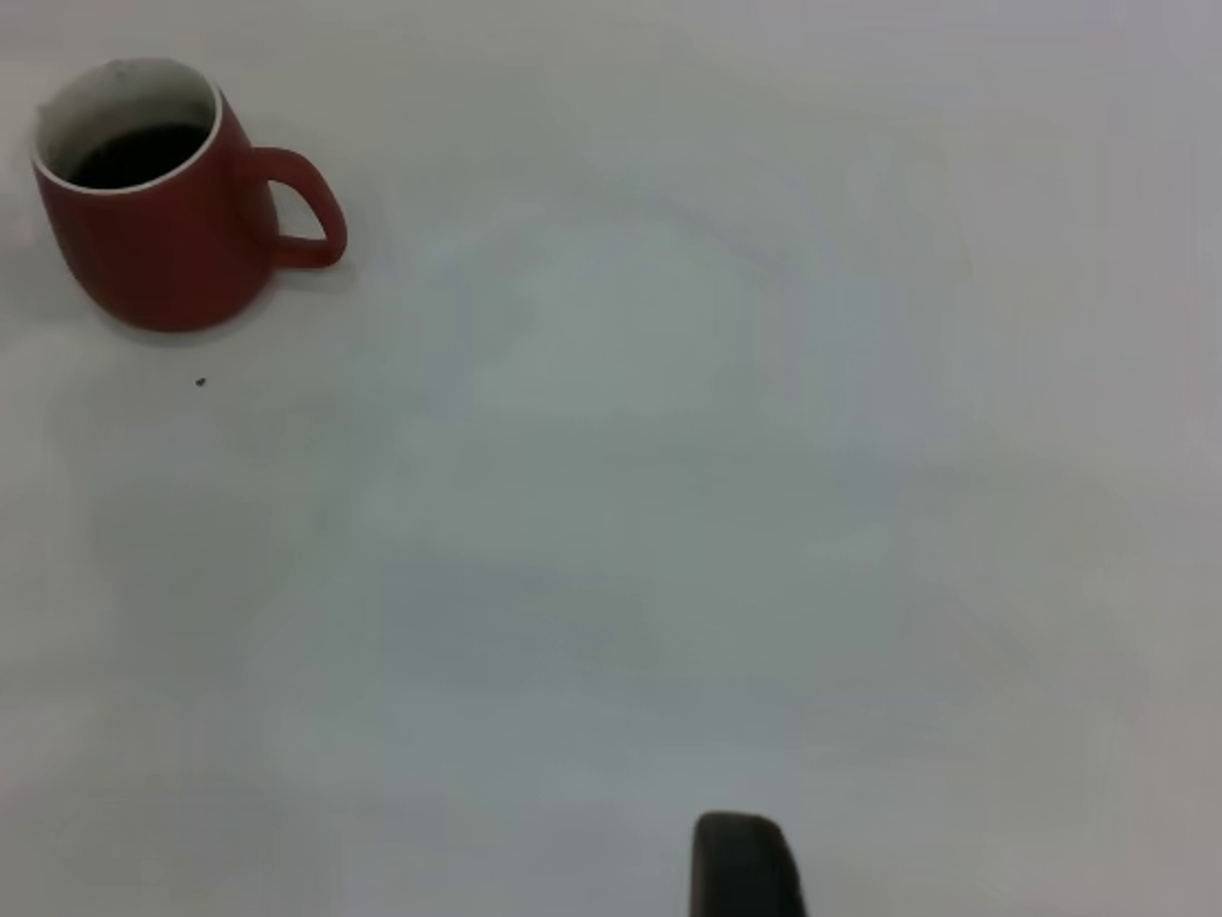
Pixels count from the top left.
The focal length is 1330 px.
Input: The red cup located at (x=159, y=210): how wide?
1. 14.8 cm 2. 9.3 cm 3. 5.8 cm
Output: 2
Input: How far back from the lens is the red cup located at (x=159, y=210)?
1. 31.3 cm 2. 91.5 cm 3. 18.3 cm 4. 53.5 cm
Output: 4
